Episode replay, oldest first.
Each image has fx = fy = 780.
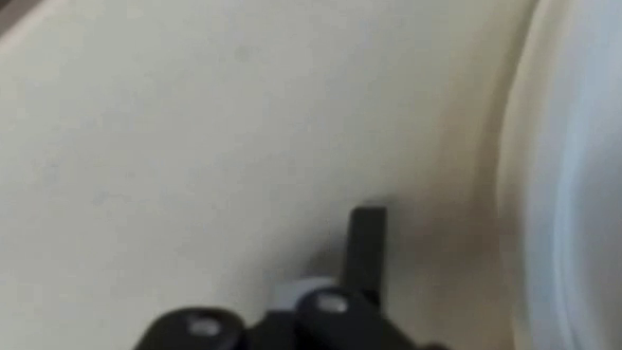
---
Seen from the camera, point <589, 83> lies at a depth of 6.2 in.
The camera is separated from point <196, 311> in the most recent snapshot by 4.6 in.
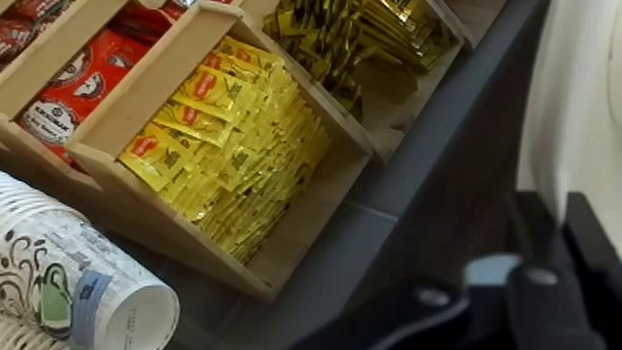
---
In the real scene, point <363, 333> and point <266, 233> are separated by 22.2 in, point to point.
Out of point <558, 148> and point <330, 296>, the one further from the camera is point <330, 296>.
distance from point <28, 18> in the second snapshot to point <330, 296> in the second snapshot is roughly 15.2 in
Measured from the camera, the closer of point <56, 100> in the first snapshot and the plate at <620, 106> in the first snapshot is point <56, 100> in the first snapshot.
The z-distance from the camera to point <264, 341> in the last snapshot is 26.7 in.
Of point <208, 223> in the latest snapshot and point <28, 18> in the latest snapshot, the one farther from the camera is point <28, 18> in the latest snapshot.
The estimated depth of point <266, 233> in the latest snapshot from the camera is 26.6 in.
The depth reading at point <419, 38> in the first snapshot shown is 6.4 in.
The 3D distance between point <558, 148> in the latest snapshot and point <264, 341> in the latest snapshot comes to 21.8 in.
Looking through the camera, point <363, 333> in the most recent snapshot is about 4.4 in away.
